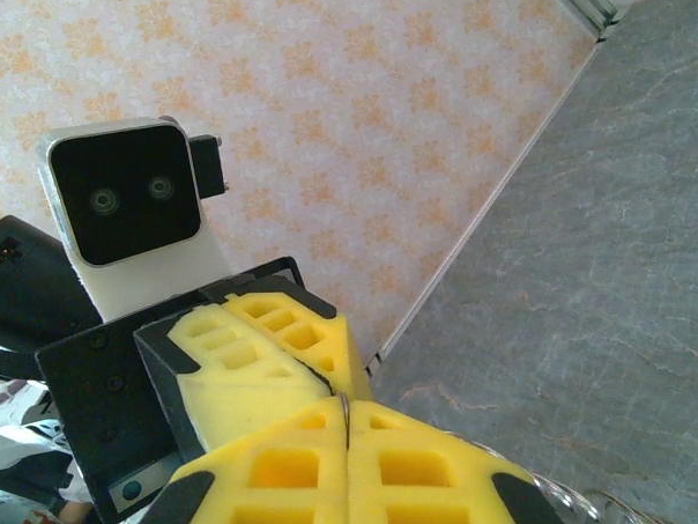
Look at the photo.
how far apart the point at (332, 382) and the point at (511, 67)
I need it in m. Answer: Just about 0.742m.
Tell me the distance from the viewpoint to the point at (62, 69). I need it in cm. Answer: I'd estimate 59.6cm.
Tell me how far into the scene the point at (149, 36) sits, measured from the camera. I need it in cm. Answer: Somewhere near 60.4cm.
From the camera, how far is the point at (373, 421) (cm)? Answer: The point at (373, 421) sits about 8.1cm away.
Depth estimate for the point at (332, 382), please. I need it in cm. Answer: About 10.8cm.
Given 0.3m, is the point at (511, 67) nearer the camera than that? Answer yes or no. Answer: No.
